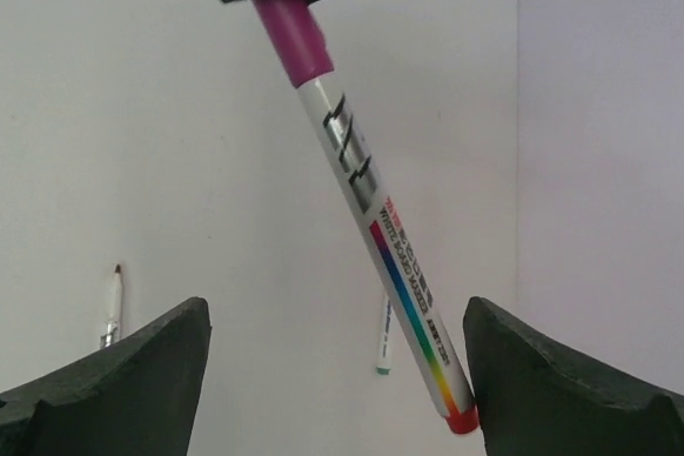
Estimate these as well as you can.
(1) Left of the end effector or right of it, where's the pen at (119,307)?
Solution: Looks like left.
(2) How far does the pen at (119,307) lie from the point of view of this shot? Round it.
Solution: Roughly 30 cm from the viewpoint.
